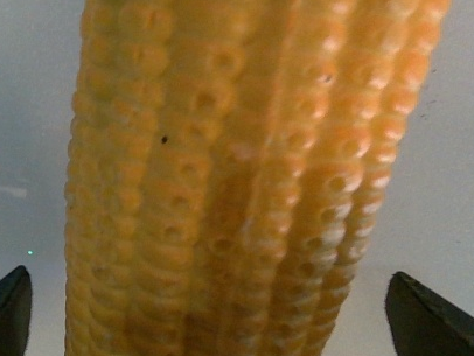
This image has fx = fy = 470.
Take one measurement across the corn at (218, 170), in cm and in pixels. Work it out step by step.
Real size ≈ 4.6 cm
Endpoints: (69, 155), (385, 187)
Size in the image = √((385 - 69)² + (187 - 155)²) = 318 px
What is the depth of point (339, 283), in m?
0.069
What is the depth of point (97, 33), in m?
0.061
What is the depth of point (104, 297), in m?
0.069
